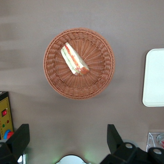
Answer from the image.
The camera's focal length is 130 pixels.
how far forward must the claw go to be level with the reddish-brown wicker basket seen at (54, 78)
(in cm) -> ~43.0 cm
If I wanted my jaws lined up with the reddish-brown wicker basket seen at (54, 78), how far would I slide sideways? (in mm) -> Left by 94 mm
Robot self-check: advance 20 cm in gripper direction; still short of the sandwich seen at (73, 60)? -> Yes
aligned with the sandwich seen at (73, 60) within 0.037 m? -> No
